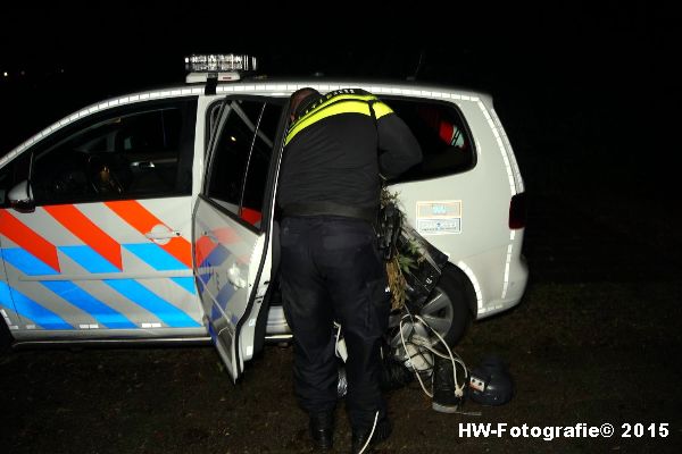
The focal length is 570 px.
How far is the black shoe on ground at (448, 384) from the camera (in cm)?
306.6
